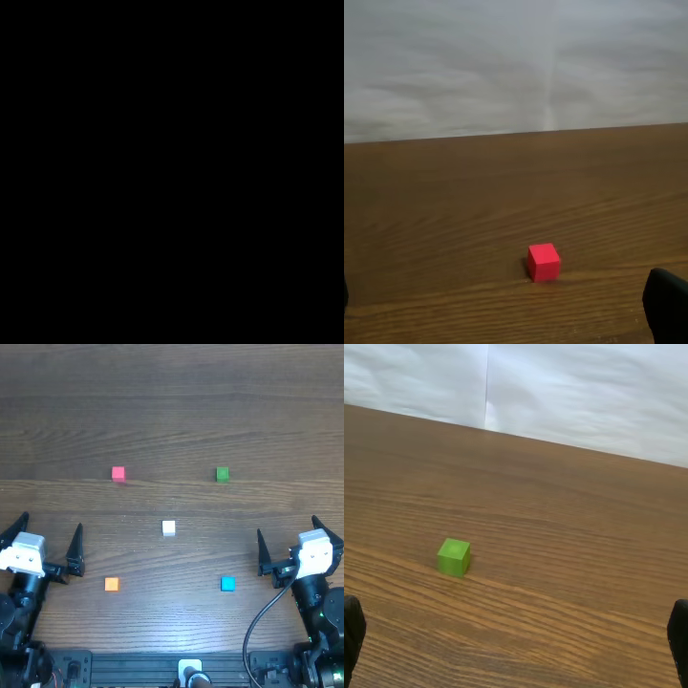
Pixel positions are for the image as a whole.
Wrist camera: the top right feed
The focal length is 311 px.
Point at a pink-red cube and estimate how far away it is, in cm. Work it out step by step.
Position in the image: (543, 261)
Edge pixels: (541, 243), (546, 281)
Apparent size = √((546 − 541)² + (281 − 243)²) = 38 px
Actual size ≈ 3.9 cm
Depth = focal length × actual size ÷ apparent size = 311 × 3.9 ÷ 38 = 31.9 cm
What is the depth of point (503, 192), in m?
0.466
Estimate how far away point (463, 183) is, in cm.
49.0
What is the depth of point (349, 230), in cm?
38.5
